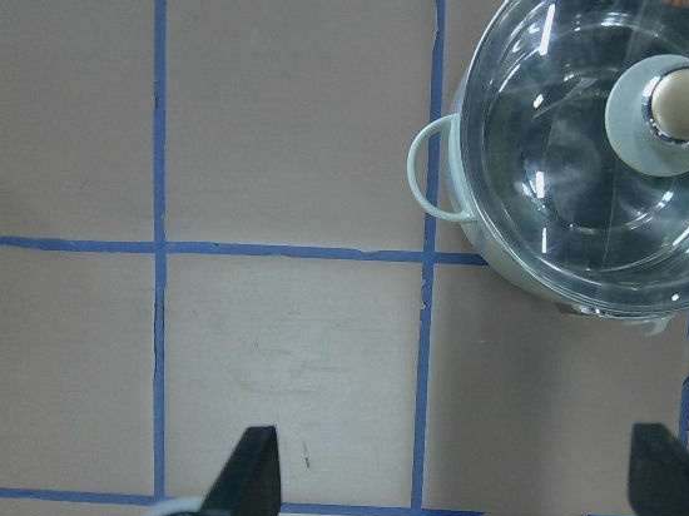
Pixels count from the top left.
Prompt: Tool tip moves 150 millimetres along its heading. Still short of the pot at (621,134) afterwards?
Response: Yes.

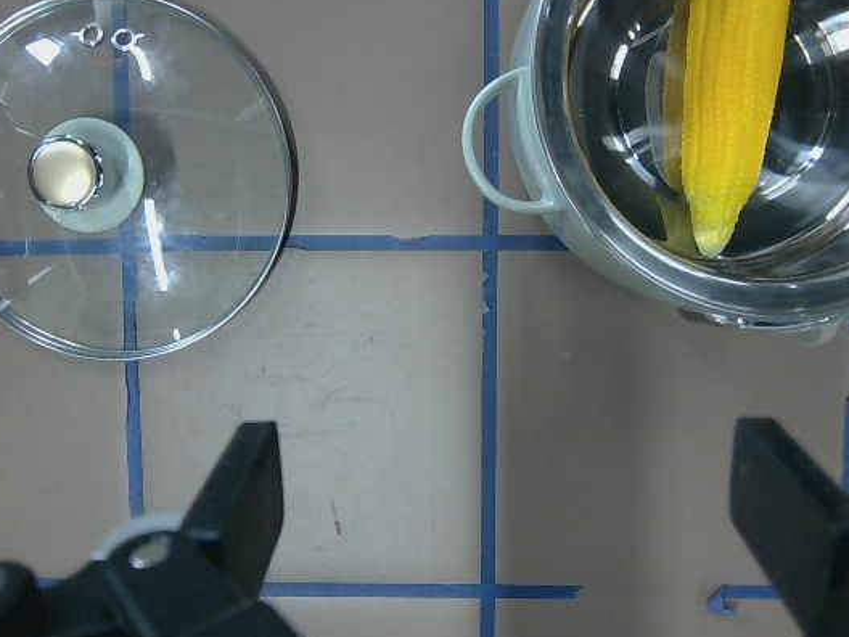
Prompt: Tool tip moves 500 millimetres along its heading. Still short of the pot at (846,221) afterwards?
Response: No.

